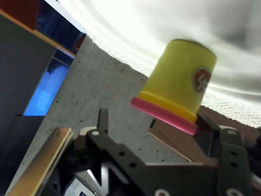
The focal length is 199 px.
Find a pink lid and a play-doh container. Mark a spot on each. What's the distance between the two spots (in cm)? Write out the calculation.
Pink lid: at (164, 116), depth ≈ 12.4 cm
Play-doh container: at (176, 79), depth ≈ 12.9 cm
Offset across the image ≈ 2.5 cm
Depth offset = 12.9 − 12.4 = 0.5 cm
Total distance = √(offset across the image² + depth offset²) = √(2.5² + 0.5²) = 2.5 cm
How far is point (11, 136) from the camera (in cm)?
275.0
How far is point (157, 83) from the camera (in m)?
0.134
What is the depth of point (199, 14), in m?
0.103
